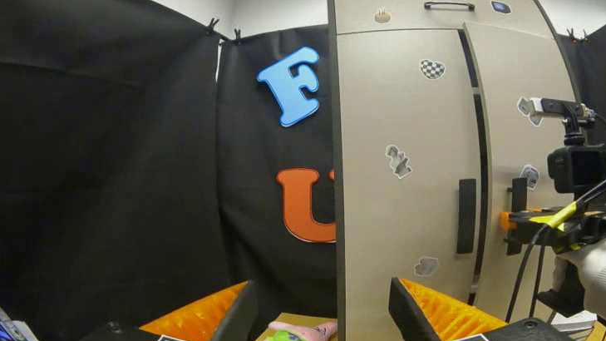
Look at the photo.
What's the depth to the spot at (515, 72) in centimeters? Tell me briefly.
Estimated at 34.8 cm.
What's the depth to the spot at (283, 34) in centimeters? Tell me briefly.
Around 100.4 cm.
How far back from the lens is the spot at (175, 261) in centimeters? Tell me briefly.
72.9 cm or so.
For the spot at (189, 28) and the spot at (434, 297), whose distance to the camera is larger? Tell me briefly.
Probably the spot at (189, 28).
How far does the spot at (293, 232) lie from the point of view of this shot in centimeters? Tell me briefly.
About 95.7 cm from the camera.
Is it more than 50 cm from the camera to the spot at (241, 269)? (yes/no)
yes
